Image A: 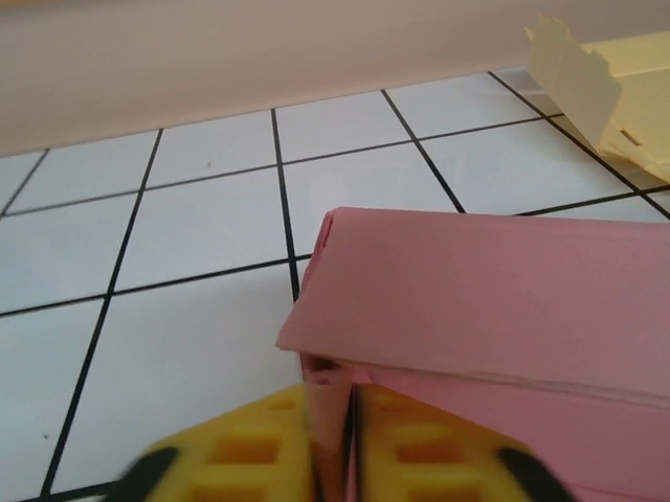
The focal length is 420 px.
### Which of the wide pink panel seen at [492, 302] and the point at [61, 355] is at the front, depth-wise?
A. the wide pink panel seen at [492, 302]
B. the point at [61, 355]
A

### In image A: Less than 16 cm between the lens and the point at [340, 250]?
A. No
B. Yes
B

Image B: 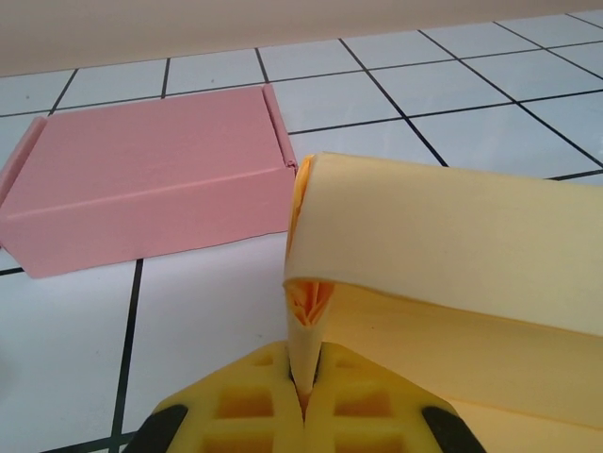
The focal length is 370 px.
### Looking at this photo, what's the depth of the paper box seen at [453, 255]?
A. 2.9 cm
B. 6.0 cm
B

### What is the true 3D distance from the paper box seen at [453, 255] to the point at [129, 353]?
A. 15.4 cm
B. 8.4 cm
A

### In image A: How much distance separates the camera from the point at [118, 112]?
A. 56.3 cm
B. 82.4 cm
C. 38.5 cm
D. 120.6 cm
C

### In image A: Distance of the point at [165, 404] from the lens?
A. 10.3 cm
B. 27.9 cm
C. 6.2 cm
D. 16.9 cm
D

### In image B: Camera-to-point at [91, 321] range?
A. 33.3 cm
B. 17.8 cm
B

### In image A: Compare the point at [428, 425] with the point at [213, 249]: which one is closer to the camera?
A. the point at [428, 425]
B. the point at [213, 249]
A

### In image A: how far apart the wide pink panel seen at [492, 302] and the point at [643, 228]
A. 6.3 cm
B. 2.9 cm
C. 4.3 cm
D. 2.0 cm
C

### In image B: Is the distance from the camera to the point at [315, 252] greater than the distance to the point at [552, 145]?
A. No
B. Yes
A

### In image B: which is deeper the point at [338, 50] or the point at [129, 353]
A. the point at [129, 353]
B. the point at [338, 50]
B

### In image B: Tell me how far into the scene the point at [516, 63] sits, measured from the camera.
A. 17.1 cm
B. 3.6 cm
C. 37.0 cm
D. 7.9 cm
C

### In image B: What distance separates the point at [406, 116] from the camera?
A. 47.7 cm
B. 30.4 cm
B

